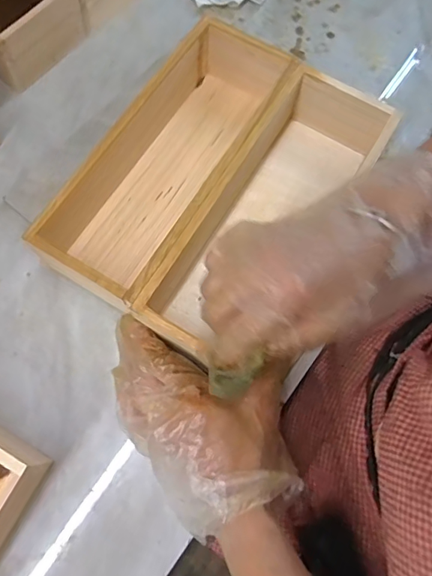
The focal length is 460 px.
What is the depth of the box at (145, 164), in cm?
40.4
